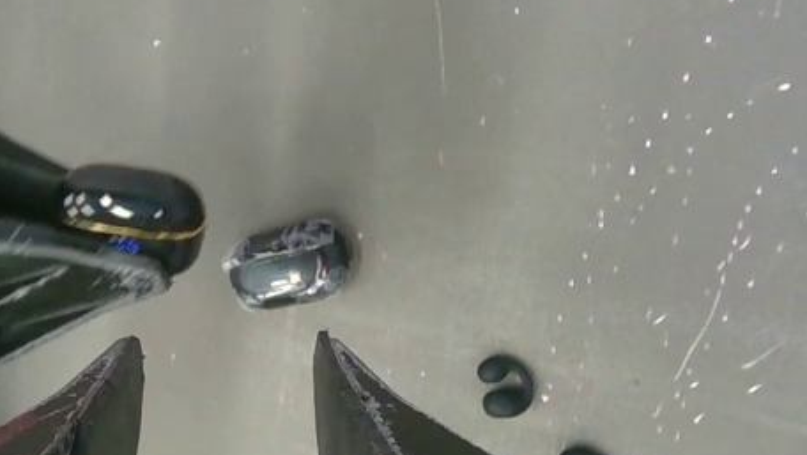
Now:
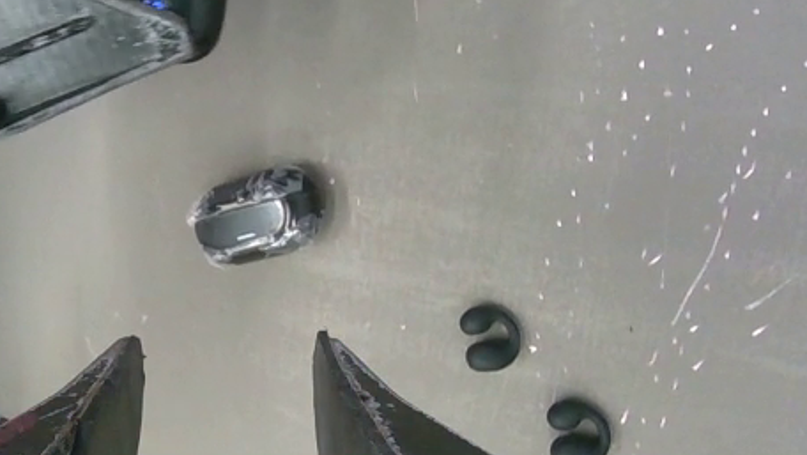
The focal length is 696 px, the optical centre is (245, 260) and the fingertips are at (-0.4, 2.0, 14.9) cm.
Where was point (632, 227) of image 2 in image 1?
[638, 289]
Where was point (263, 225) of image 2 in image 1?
[295, 273]
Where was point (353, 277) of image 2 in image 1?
[377, 325]
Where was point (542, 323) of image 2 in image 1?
[554, 374]
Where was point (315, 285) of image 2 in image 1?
[341, 332]
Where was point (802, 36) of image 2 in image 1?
[790, 126]
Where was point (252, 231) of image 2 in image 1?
[284, 278]
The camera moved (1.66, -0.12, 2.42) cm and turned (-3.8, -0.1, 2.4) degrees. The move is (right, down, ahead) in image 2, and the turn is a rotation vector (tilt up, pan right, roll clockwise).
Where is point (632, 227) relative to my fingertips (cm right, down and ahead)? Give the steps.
Same point in image 1: (638, 289)
Lens distortion: small
Without the rotation = (638, 289) rotated by (3.8, 0.1, -2.4) degrees = (640, 226)
Disparity in x = 640 - 632 = 8 px, too small to triangulate
Depth ≈ 25.4 cm
Right of the camera ≈ 14.3 cm
Down from the camera ≈ -1.2 cm
Offset = (right, down, depth) - fingertips = (14.3, -1.2, 25.4) - (-0.4, 2.0, 14.9) = (14.7, -3.2, 10.5) cm
Between the fingers? no
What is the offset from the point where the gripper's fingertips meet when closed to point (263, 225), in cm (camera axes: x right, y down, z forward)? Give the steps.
Same point in image 1: (295, 273)
Lens distortion: small
Without the rotation = (295, 273) rotated by (3.8, 0.1, -2.4) degrees = (296, 225)
Disparity in x = 296 - 263 = 33 px
Pixels from centre = 296 - 245 = 51 px
Depth = (focal length × move right - pixels from centre × move ahead) / disparity = (696 × 1.66 - 51 × 2.42) / 33 = (1155.36 - 123.42) / 33 = 1031.94 / 33 = 31.3 cm
Right of the camera = (x - centre x) × depth / focal length = (263 - 245) × 31.3 / 696 = 0.8 cm
Down from the camera = (y - centre y) × depth / focal length = (225 - 260) × 31.3 / 696 = -1.6 cm
Offset = (right, down, depth) - fingertips = (0.8, -1.6, 31.3) - (-0.4, 2.0, 14.9) = (1.2, -3.6, 16.4) cm
Between the fingers? no
